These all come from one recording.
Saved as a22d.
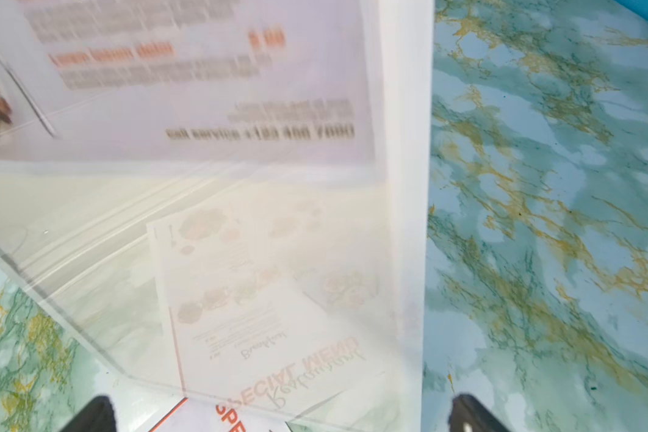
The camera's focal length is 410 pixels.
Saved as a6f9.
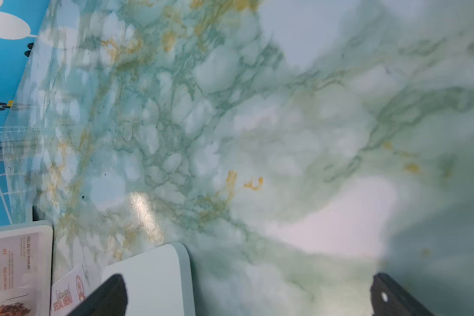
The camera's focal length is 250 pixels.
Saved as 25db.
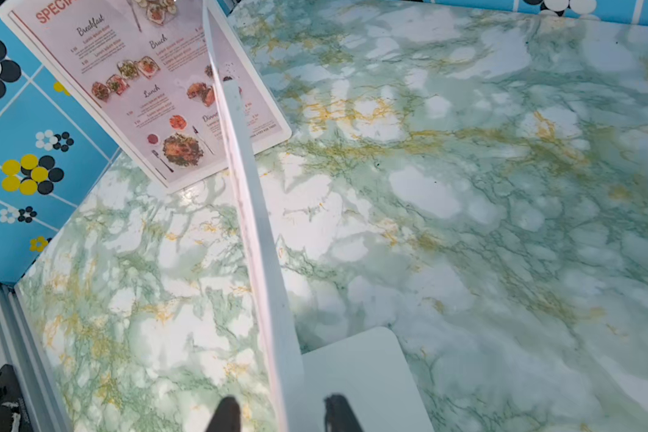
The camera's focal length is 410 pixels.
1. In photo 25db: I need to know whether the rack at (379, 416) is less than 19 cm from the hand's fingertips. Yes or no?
No
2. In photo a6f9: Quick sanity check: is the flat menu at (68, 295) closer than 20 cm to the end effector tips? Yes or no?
No
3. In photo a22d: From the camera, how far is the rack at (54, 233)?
Approx. 18.4 cm
